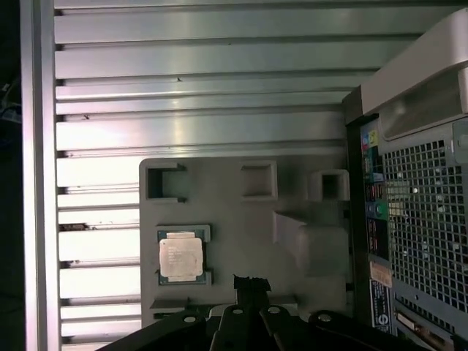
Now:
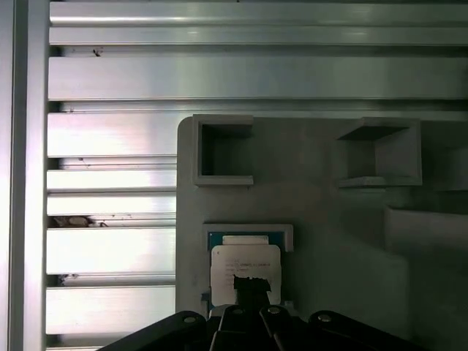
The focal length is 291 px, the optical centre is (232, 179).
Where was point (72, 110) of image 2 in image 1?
[72, 154]
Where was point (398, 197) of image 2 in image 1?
[281, 205]
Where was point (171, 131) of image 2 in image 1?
[135, 167]
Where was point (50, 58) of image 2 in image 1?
[57, 123]
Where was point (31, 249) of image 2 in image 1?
[49, 245]
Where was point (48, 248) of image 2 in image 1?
[60, 245]
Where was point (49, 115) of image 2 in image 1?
[57, 159]
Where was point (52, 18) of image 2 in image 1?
[57, 97]
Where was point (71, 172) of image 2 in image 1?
[72, 195]
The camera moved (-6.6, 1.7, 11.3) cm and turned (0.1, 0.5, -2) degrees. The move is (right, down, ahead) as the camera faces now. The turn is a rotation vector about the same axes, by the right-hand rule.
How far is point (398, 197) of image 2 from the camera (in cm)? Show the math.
Same point in image 1: (281, 205)
Lens distortion: small
With the camera's turn undone = (281, 205) rotated by (-0.1, -0.5, 2) degrees = (277, 207)
Parallax in x = 277 - 398 = -121 px
Pixels from centre = 277 - 232 = 45 px
Depth = (focal length · move right - pixels from centre · move ahead) / parallax = (291 · (-6.6) - 45 · 11.3) / (-121) = (-1920.6 - 508.5) / (-121) = -2429.1 / (-121) = 20.1 cm
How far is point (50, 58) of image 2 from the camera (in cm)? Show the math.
Same point in image 1: (57, 123)
Lens distortion: small
With the camera's turn undone = (57, 123) rotated by (-0.1, -0.5, 2) degrees = (56, 117)
Parallax in y = 117 - 58 = 59 px
Pixels from centre = 117 - 179 = -62 px
Depth = (focal length · move down - pixels from centre · move ahead) / parallax = (291 · 1.7 - (-62) · 11.3) / 59 = (494.7 - (-700.6)) / 59 = 1195.3 / 59 = 20.3 cm
